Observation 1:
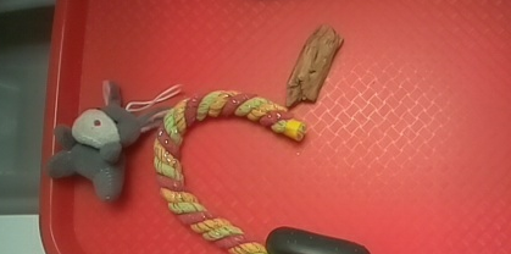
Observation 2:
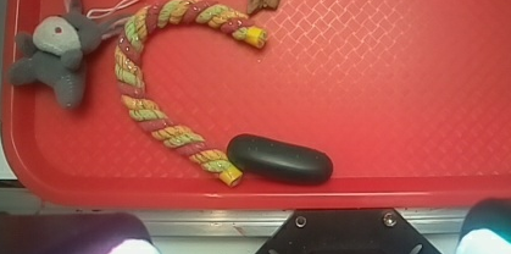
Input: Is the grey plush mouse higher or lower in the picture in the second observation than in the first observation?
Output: Higher
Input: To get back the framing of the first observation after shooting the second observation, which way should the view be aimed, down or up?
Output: Up
